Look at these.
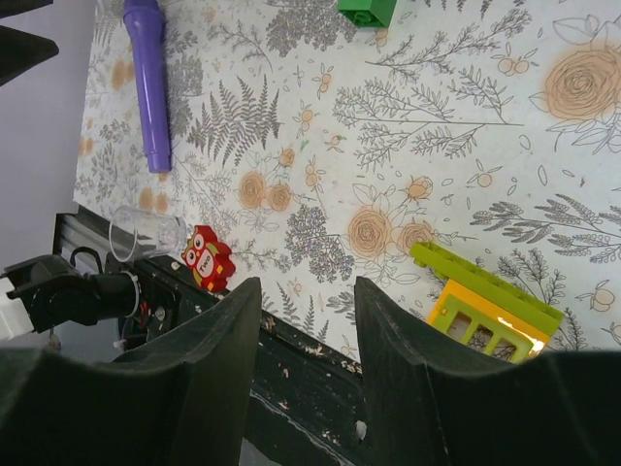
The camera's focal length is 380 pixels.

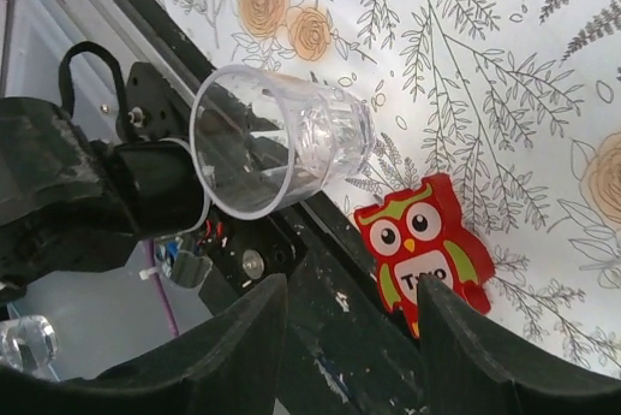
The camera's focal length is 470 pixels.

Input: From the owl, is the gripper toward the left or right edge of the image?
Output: Left.
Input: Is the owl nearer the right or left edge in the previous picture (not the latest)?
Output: Left.
